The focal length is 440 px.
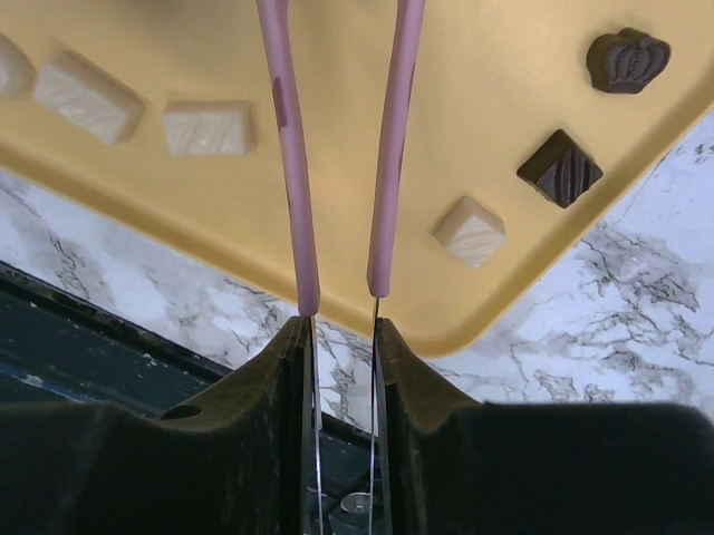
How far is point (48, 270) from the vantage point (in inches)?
9.30

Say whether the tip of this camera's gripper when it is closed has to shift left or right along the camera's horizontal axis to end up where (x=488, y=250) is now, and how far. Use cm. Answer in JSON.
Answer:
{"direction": "right", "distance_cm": 6.8}

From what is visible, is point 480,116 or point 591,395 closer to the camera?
point 480,116

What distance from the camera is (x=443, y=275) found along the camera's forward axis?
9.47 inches

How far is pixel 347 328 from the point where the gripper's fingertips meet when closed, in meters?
0.10

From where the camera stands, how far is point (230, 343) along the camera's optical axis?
0.27 meters

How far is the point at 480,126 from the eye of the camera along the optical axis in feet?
0.64

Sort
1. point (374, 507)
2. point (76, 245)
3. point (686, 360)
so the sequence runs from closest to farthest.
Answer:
point (76, 245) → point (686, 360) → point (374, 507)

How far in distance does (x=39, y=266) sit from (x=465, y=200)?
9.03 inches

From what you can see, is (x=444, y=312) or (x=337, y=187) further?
(x=444, y=312)

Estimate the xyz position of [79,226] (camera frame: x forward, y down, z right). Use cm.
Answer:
(22.2, -2.2, -14.4)

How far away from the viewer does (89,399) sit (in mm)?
292

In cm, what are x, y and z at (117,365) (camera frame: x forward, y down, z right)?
(27.8, 6.1, -15.6)

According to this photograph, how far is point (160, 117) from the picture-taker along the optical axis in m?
0.19

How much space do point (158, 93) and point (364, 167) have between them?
0.09 metres

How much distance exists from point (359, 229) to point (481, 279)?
7.4 cm

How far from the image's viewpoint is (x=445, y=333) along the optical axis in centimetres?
26.1

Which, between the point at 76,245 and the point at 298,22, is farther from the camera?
the point at 76,245

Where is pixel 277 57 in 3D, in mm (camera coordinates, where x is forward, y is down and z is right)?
(106, -52, -20)

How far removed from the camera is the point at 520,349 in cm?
27.6

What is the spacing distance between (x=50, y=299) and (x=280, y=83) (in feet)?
0.74

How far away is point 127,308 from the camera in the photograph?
25.2 cm

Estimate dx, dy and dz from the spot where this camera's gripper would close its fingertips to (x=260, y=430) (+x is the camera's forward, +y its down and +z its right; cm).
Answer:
(-7.7, 0.7, -1.1)

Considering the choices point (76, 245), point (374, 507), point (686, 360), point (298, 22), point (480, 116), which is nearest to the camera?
point (298, 22)

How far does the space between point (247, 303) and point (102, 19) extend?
14.8 cm

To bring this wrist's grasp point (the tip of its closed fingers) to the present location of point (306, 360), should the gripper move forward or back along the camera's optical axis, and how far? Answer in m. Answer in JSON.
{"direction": "back", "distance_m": 0.026}
